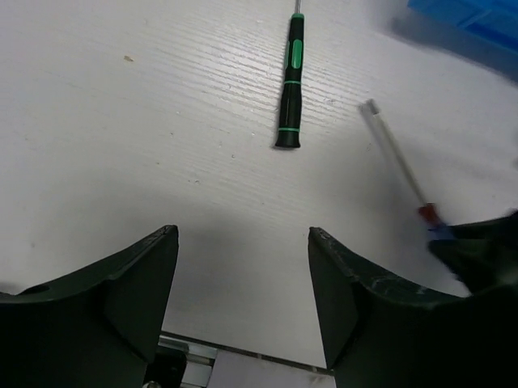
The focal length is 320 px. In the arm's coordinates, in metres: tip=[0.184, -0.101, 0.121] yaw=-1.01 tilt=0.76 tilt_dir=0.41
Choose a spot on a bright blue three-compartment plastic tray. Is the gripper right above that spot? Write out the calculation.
Bright blue three-compartment plastic tray: pixel (491, 19)
Where the gripper would land: (227, 198)
Error right in the image ≈ 0.174 m
Error up in the image ≈ 0.127 m
Image right, in the arm's axes = (cos(yaw), sin(yaw)) = (cos(-1.01), sin(-1.01)) = (0.532, -0.847)
Image up, in the arm's axes = (-sin(yaw), cos(yaw)) = (0.847, 0.532)
Move = error right × image right + error up × image up = 0.174 × (0.532, -0.847) + 0.127 × (0.847, 0.532) = (0.200, -0.080) m
New position = tip + move = (0.184, -0.101) + (0.200, -0.080) = (0.384, -0.181) m
Length of the move = √(0.200² + (-0.080)²) = 0.215 m
Lined up (within 0.02 m)? 0.215 ≥ 0.02, so no
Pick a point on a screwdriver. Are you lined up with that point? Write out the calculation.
Screwdriver: pixel (290, 111)
Where the gripper would land: (227, 198)
Error right in the image ≈ 0.047 m
Error up in the image ≈ 0.069 m
Image right, in the arm's axes = (cos(yaw), sin(yaw)) = (cos(-1.01), sin(-1.01)) = (0.532, -0.847)
Image up, in the arm's axes = (-sin(yaw), cos(yaw)) = (0.847, 0.532)
Move = error right × image right + error up × image up = 0.047 × (0.532, -0.847) + 0.069 × (0.847, 0.532) = (0.083, -0.003) m
New position = tip + move = (0.184, -0.101) + (0.083, -0.003) = (0.267, -0.104) m
Length of the move = √(0.083² + (-0.003)²) = 0.083 m
Lined up (within 0.02 m)? 0.083 ≥ 0.02, so no
